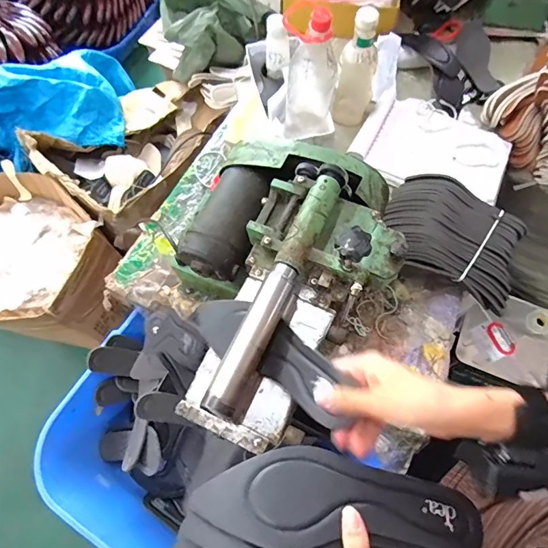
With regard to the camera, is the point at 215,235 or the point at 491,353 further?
the point at 491,353

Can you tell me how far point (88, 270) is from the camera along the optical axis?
1100mm

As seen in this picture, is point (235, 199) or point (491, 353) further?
point (491, 353)

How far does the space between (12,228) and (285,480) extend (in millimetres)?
1174

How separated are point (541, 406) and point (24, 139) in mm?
1300

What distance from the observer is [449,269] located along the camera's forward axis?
68.6 cm

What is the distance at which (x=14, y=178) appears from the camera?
1202 millimetres

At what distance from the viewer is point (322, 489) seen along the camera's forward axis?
1.087ft

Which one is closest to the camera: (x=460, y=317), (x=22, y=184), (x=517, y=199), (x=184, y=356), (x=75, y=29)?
(x=184, y=356)

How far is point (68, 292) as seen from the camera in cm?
106.1

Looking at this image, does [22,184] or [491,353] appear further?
[22,184]

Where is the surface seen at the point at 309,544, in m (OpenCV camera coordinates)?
(0.027, 0.209, 0.305)

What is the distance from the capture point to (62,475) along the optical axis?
73.4 cm

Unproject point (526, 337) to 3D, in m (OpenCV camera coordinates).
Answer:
(0.656, 0.166, 1.027)

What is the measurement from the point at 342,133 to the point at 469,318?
58.6 centimetres

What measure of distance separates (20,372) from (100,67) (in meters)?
1.086

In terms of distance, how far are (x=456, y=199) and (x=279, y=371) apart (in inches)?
19.77

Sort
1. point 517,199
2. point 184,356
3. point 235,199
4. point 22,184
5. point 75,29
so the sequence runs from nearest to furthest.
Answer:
point 184,356, point 235,199, point 517,199, point 22,184, point 75,29

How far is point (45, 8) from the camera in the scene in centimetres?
162.8

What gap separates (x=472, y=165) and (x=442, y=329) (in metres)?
0.371

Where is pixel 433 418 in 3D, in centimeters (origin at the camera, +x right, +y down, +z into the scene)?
(13.2, 12.0, 32.8)

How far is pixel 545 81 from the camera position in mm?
775

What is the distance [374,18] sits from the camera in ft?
2.330
